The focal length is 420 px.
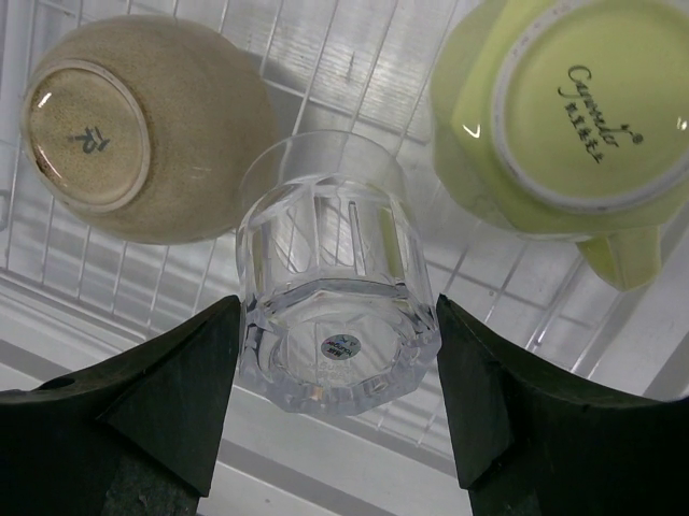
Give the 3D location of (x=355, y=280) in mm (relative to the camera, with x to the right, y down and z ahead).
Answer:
(1, 7, 128)

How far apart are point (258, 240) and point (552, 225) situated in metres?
0.091

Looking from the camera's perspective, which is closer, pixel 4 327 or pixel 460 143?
pixel 460 143

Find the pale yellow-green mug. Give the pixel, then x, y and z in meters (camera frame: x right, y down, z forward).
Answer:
(560, 108), at (0.047, -0.034, 0.095)

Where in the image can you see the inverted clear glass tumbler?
(336, 291)

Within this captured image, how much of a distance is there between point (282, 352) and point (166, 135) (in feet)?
0.331

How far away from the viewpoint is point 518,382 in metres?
0.077

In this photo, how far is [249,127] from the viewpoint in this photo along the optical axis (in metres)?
0.198

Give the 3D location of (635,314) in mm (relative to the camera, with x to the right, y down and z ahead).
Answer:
(173, 36, 256)

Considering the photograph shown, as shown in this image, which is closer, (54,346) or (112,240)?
(112,240)

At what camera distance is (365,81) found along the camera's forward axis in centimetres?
24.7

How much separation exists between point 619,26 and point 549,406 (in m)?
0.080

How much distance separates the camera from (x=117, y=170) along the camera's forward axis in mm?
170

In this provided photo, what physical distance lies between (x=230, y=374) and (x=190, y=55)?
0.133 m

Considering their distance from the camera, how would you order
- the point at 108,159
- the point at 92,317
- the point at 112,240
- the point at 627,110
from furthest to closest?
the point at 92,317, the point at 112,240, the point at 108,159, the point at 627,110

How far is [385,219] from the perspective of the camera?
14.6 cm

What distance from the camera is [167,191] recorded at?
178mm

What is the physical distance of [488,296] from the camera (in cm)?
26.9

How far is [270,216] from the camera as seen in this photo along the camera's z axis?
145mm
